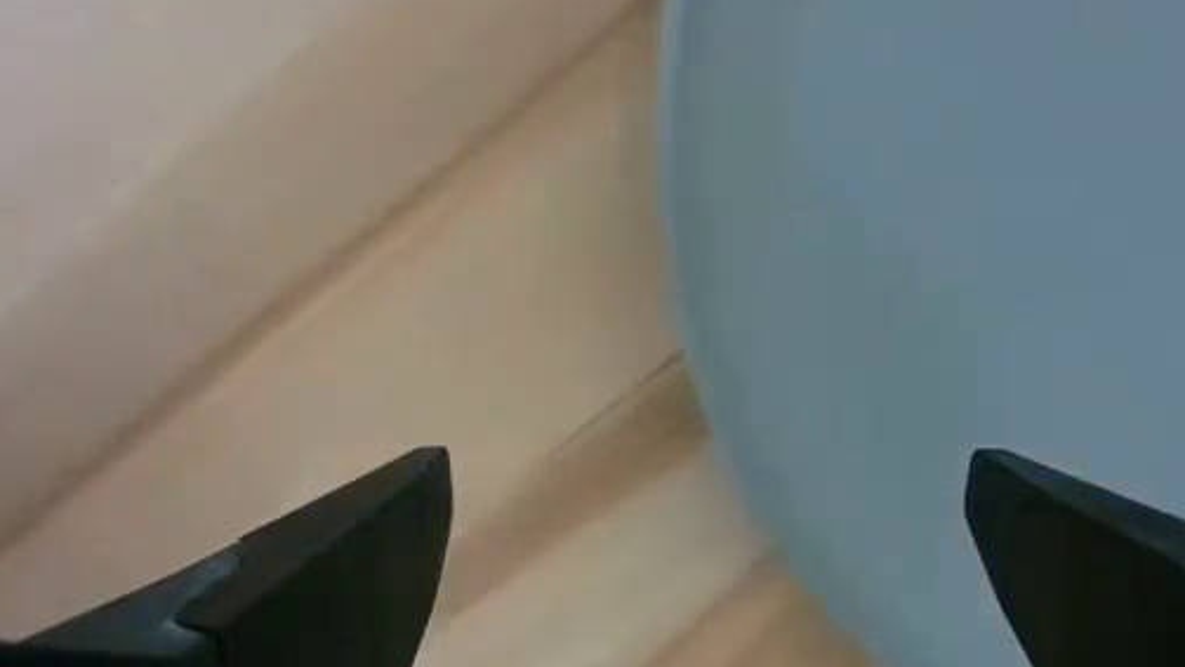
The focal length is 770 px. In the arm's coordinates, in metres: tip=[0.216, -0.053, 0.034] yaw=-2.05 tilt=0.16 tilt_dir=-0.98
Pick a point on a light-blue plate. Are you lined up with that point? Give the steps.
Light-blue plate: at (1028, 137)
Where the gripper would land: (680, 396)
Error right in the picture: about 0.067 m
Error up in the picture: about 0.049 m
Picture right, in the arm's axes = (cos(yaw), sin(yaw)) = (cos(-2.05), sin(-2.05)) = (-0.461, -0.887)
Picture up, in the arm's axes = (-sin(yaw), cos(yaw)) = (0.887, -0.461)
Move = error right * picture right + error up * picture up = 0.067 * (-0.461, -0.887) + 0.049 * (0.887, -0.461) = (0.013, -0.082) m
Goal = tip + move = (0.216, -0.053) + (0.013, -0.082) = (0.229, -0.135) m
Length of the move = sqrt(0.013^2 + (-0.082)^2) = 0.083 m
Lined up (within 0.02 m)? 0.083 >= 0.02, so no
